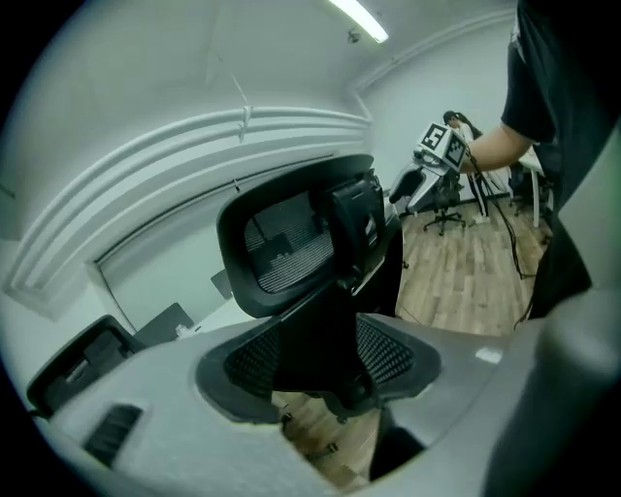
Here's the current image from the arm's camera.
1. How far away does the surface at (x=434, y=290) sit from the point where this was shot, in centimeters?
108.7cm
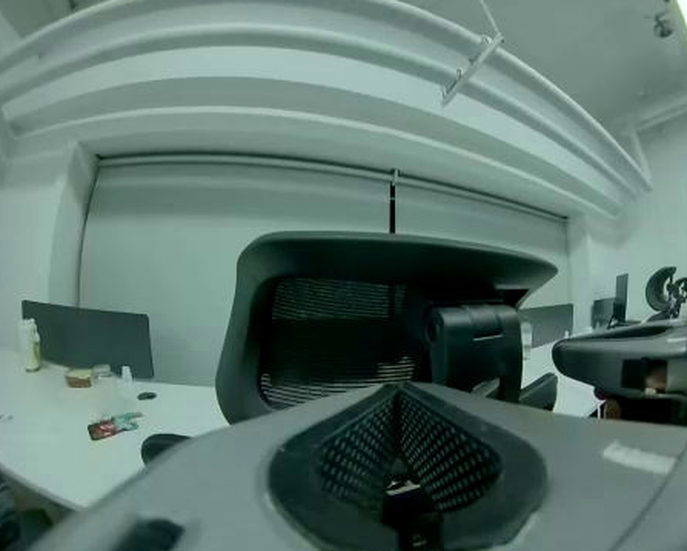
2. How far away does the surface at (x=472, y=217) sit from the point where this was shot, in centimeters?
128.9cm
